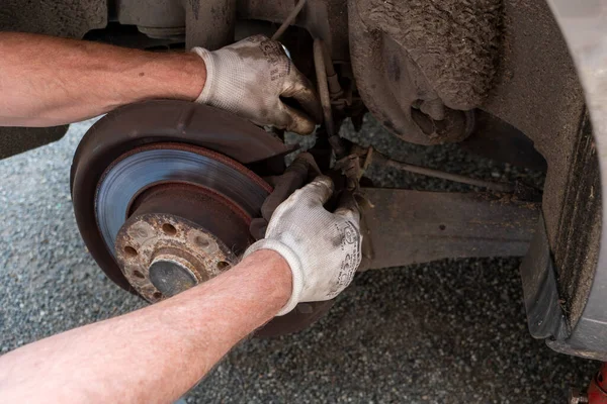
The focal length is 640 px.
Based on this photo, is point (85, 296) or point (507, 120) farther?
point (85, 296)

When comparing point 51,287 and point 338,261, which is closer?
point 338,261

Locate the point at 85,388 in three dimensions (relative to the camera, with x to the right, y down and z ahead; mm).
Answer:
(-213, 182, 624)

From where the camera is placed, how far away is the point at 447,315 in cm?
139

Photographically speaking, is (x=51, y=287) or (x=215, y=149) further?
(x=51, y=287)

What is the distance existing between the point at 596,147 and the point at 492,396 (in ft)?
2.54

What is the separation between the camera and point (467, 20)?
85cm

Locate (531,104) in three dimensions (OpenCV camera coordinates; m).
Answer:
(0.31, -0.13, 0.88)

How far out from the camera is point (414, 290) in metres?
1.45

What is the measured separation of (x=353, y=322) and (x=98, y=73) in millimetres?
755

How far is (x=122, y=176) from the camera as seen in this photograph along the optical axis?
1085mm

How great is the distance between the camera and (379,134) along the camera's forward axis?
1787 millimetres

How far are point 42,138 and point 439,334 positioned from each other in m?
0.95

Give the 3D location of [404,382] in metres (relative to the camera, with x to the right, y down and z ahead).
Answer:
(0.20, 0.37, 1.30)

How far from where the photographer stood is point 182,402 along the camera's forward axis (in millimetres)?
1157

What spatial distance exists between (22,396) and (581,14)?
0.64 meters

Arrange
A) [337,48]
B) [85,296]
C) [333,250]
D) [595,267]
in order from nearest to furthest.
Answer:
[595,267] < [333,250] < [337,48] < [85,296]

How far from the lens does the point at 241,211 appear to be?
1.04 meters

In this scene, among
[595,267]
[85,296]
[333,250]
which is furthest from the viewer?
[85,296]

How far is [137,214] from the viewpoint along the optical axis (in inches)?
40.4

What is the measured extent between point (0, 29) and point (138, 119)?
0.35m

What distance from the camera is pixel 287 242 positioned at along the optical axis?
0.91m

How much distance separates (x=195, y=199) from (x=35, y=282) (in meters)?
0.80
